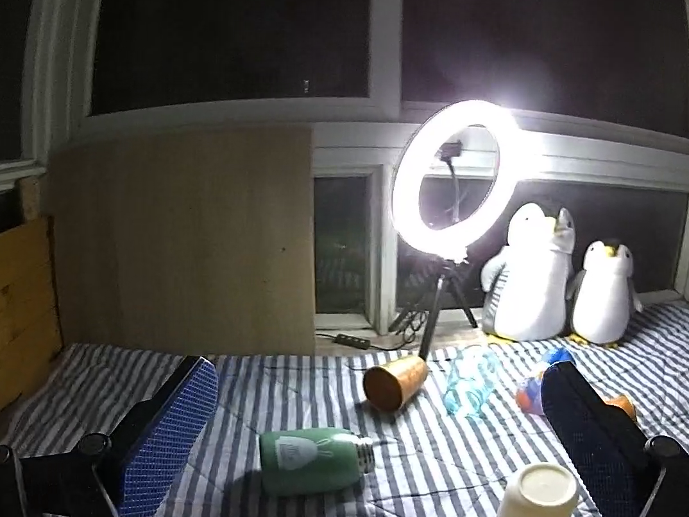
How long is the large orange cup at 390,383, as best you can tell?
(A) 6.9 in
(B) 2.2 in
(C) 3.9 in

(C) 3.9 in

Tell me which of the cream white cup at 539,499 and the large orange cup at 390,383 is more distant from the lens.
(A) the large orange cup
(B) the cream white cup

(A) the large orange cup

